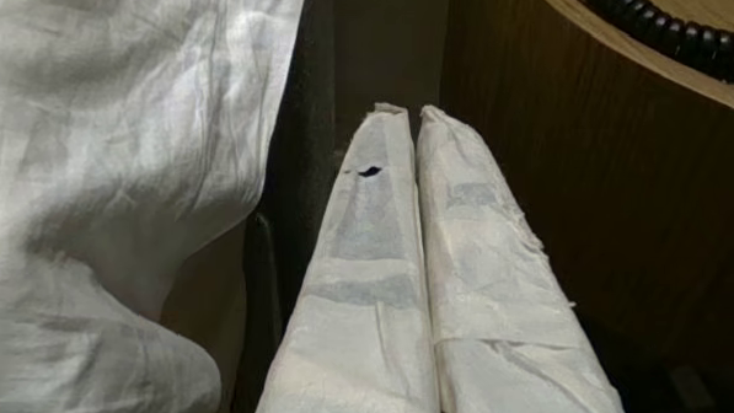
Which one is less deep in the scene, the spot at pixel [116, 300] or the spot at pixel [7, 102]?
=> the spot at pixel [7, 102]
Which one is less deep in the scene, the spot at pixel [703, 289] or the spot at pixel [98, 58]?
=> the spot at pixel [98, 58]
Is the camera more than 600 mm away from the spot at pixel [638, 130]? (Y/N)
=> N
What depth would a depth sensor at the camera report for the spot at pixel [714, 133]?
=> 314 mm
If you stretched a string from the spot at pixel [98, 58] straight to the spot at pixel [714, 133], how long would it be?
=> 233 mm
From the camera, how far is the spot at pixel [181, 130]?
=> 299 mm
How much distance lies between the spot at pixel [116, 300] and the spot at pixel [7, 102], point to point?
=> 81 mm
